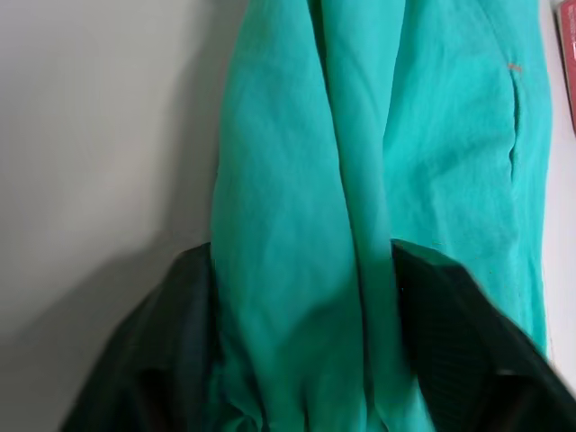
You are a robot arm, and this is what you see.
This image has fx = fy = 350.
Q1. From where the camera is, is the spot at pixel (246, 94) the more distant one compared to the spot at pixel (517, 137)? (Y/N)
A1. N

Q2. Give the depth of the spot at pixel (68, 276) relative to the camera. I need it in millimeters.
A2. About 77 mm

Q3. how far the spot at pixel (181, 183) from the spot at pixel (68, 276)
I need it in millimeters.
A3. About 34 mm

Q4. What depth would a depth sensor at the camera report for the spot at pixel (379, 325) in millimeters?
A4. About 80 mm

Q5. How far away from the viewer does the spot at pixel (212, 319) sit in millimeters?
A5. About 76 mm

Q6. Are the camera and the spot at pixel (143, 232) separated by more than 200 mm? (Y/N)
A6. N

